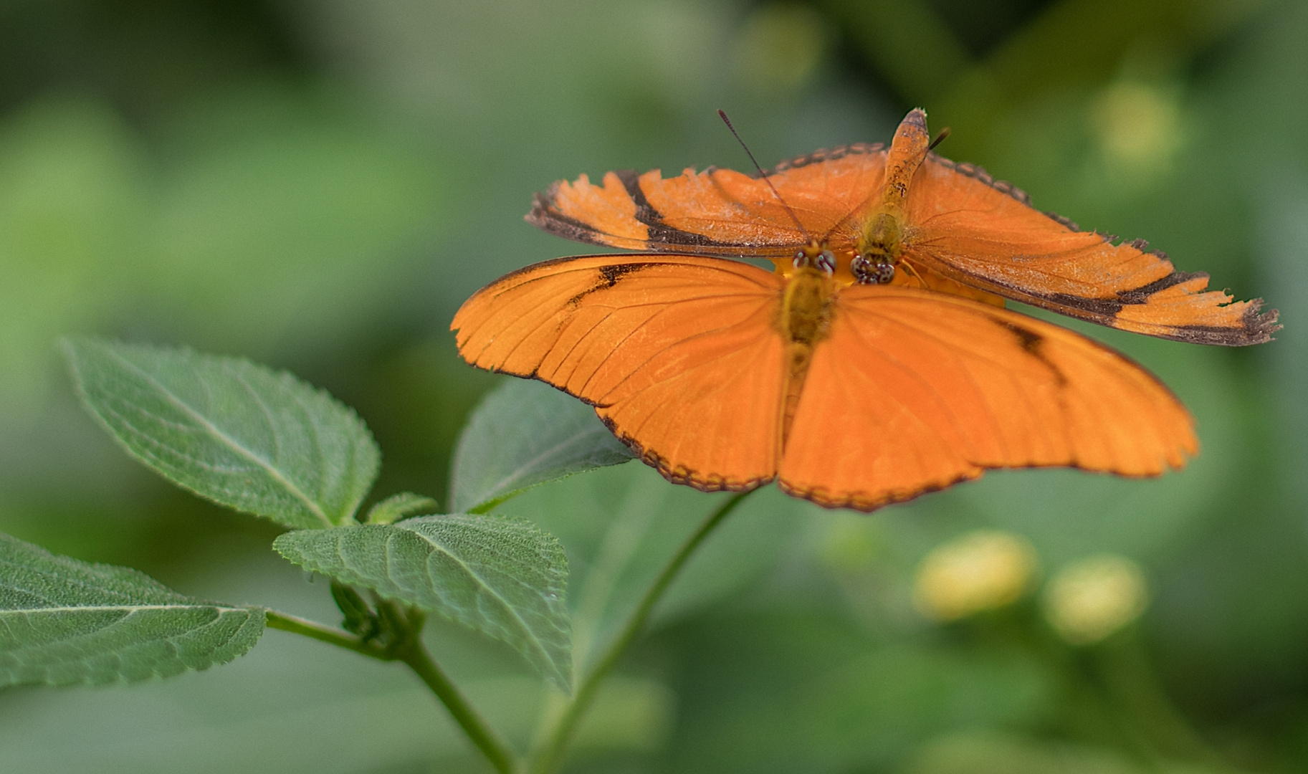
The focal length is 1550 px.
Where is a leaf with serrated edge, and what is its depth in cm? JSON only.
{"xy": [229, 431], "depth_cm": 17.2}
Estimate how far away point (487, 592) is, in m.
0.140
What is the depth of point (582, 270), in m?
0.162
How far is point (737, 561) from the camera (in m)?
0.220
